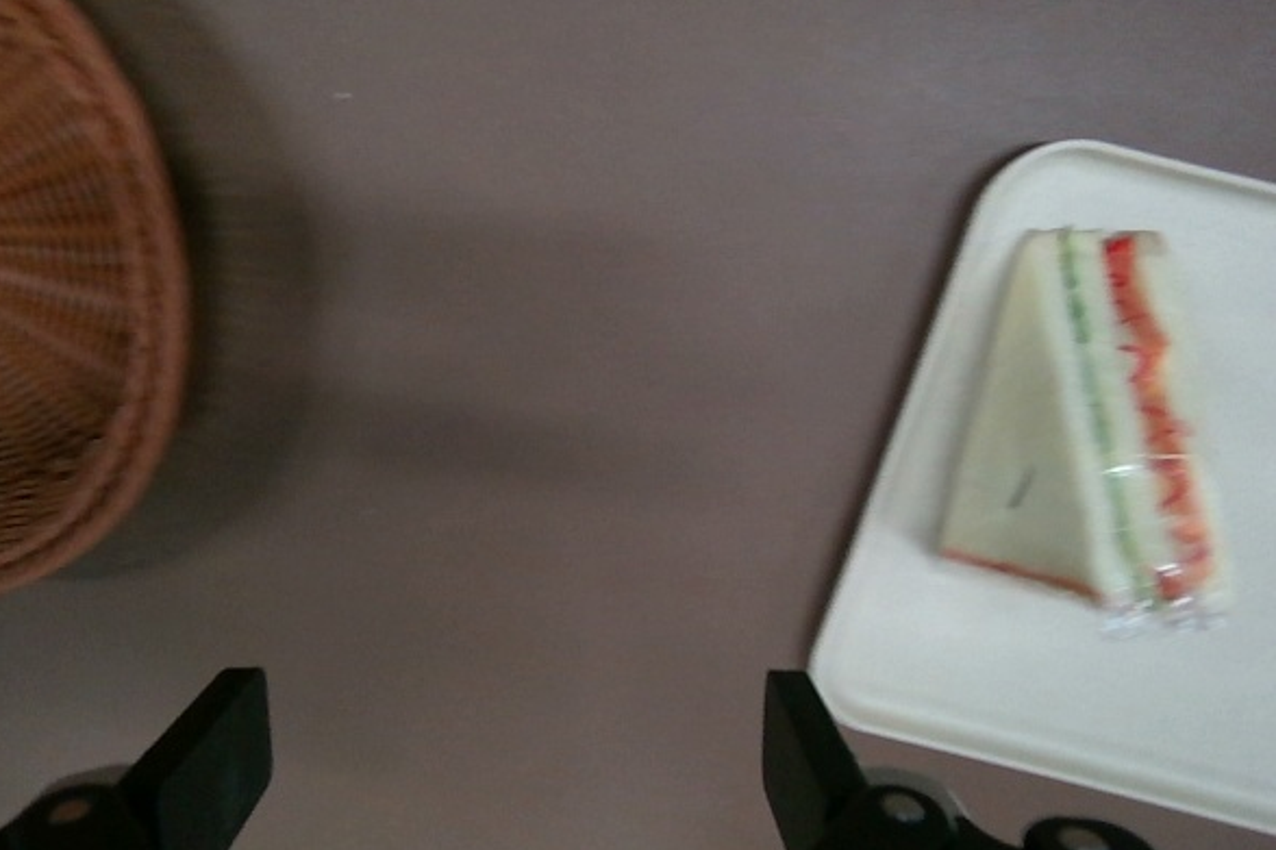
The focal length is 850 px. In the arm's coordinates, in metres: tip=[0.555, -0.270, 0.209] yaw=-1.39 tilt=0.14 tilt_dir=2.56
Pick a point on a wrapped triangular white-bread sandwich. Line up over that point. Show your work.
Wrapped triangular white-bread sandwich: at (1085, 427)
Where the gripper would land: (601, 410)
Error right in the image ≈ 0.159 m
Error up in the image ≈ 0.018 m (as if seen from straight overhead; perspective puts the point's pixel below the landing spot)
Image right, in the arm's axes = (cos(yaw), sin(yaw)) = (cos(-1.39), sin(-1.39)) = (0.180, -0.984)
Image up, in the arm's axes = (-sin(yaw), cos(yaw)) = (0.984, 0.180)
Move = error right · image right + error up · image up = 0.159 · (0.180, -0.984) + 0.018 · (0.984, 0.180) = (0.046, -0.153) m
New position = tip + move = (0.555, -0.270) + (0.046, -0.153) = (0.601, -0.423) m
Length of the move = √(0.046² + (-0.153)²) = 0.160 m
Already lined up (within 0.02 m)? 0.160 ≥ 0.02, so no
